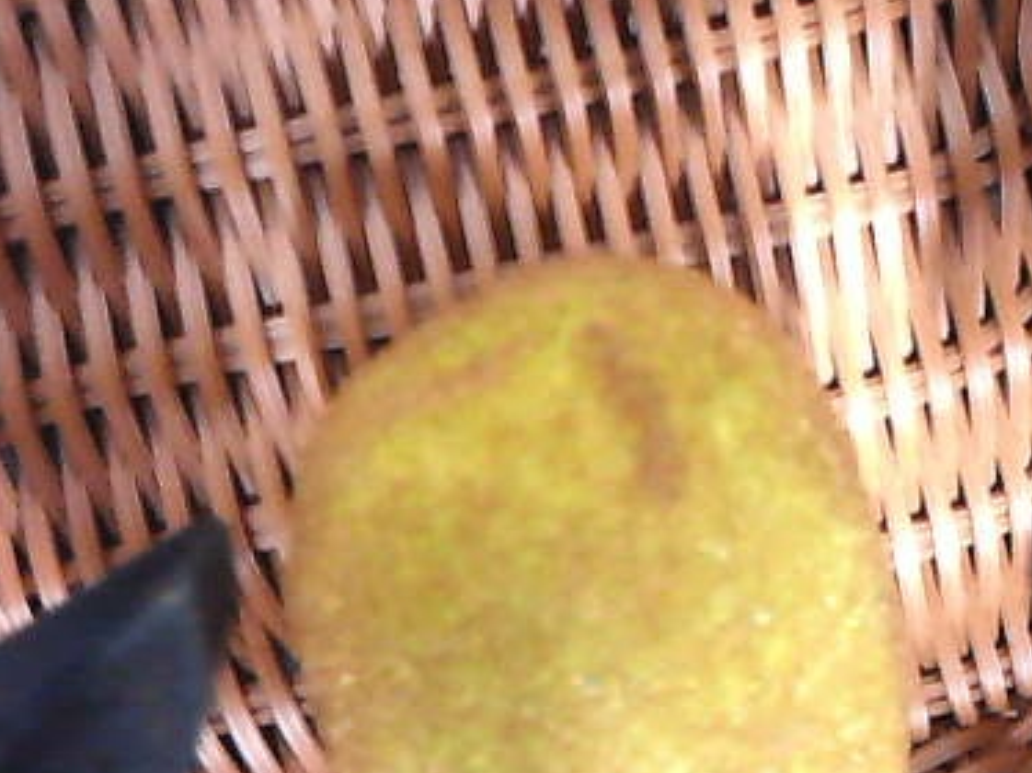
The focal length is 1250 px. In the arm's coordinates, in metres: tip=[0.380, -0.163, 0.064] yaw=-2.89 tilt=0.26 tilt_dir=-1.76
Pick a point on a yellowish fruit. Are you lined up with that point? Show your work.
Yellowish fruit: pixel (594, 594)
Spot straight below the gripper: (646, 546)
Offset right in the picture ≈ -0.007 m
Offset up in the picture ≈ 0.004 m
Picture right, in the arm's axes = (cos(yaw), sin(yaw)) = (cos(-2.89), sin(-2.89)) = (-0.969, -0.249)
Picture up, in the arm's axes = (-sin(yaw), cos(yaw)) = (0.249, -0.969)
Move = offset right · picture right + offset up · picture up = -0.007 · (-0.969, -0.249) + 0.004 · (0.249, -0.969) = (0.008, -0.002) m
Goal = tip + move = (0.380, -0.163) + (0.008, -0.002) = (0.388, -0.165) m
Length of the move = √(0.008² + (-0.002)²) = 0.008 m
Lined up (within 0.02 m)? 0.008 < 0.02, so yes
